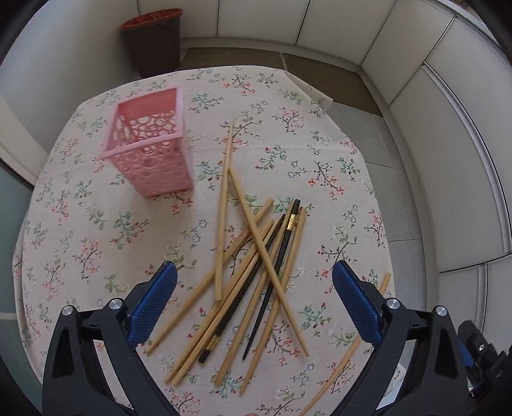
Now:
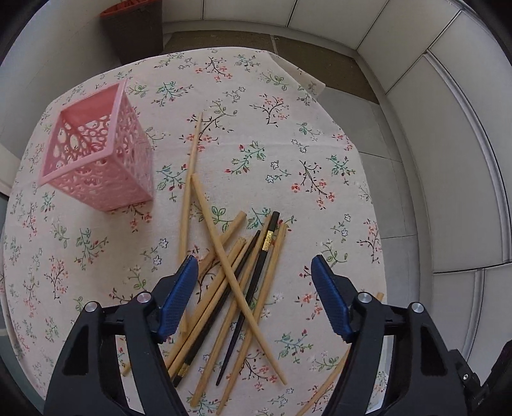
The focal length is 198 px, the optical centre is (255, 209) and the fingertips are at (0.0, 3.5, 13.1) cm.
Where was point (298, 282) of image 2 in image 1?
[317, 259]
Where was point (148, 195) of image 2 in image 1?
[191, 183]
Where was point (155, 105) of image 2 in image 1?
[191, 112]
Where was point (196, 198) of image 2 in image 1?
[233, 186]
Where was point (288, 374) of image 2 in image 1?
[310, 347]
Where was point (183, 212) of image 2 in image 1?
[221, 198]
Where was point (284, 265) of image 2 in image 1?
[305, 243]
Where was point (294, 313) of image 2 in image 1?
[314, 286]
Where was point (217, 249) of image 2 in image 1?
[252, 227]
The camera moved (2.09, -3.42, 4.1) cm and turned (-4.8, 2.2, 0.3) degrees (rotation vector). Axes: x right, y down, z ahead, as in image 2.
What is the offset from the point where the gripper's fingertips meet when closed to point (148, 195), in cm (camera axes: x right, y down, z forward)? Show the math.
Same point in image 1: (191, 183)
Lens distortion: too large to triangulate
Depth by eye ≈ 16.8 cm
Right of the camera ≈ -10.2 cm
Down from the camera ≈ -1.3 cm
Offset = (right, down, depth) - fingertips = (-10.2, -1.3, 16.8) - (0.0, 3.5, 13.1) = (-10.2, -4.8, 3.7) cm
Would the fingertips close on that exact spot? no
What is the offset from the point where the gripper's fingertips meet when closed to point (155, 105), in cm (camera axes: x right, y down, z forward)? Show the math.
Same point in image 1: (191, 112)
Lens distortion: too large to triangulate
Depth by eye ≈ 20.5 cm
Right of the camera ≈ -13.0 cm
Down from the camera ≈ -13.4 cm
Offset = (right, down, depth) - fingertips = (-13.0, -13.4, 20.5) - (0.0, 3.5, 13.1) = (-13.0, -16.9, 7.4) cm
Would the fingertips close on that exact spot? no
